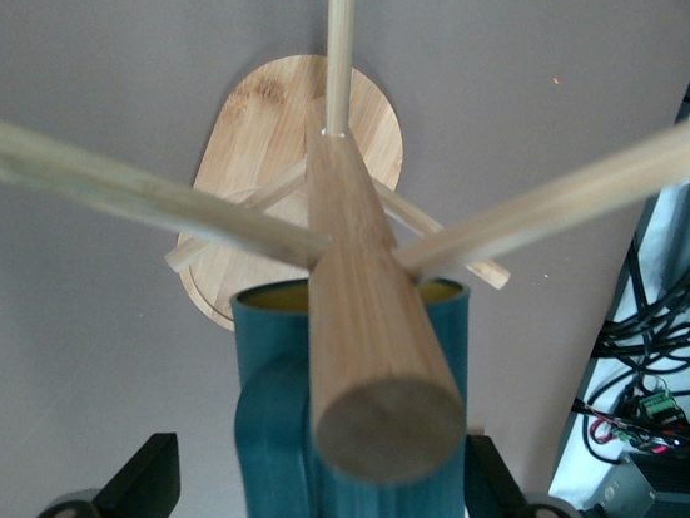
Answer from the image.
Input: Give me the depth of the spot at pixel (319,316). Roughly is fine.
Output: 9 centimeters
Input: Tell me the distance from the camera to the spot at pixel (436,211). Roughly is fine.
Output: 37 centimeters
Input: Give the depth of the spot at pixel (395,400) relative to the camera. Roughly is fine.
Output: 7 centimeters
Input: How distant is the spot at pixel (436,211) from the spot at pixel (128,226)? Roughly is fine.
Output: 23 centimeters
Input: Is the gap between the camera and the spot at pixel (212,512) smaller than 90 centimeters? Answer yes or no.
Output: yes
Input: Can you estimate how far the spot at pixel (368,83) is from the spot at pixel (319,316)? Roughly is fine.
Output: 25 centimeters
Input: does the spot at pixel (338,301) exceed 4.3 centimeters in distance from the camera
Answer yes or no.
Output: yes
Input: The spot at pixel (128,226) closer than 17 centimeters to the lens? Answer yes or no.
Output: no
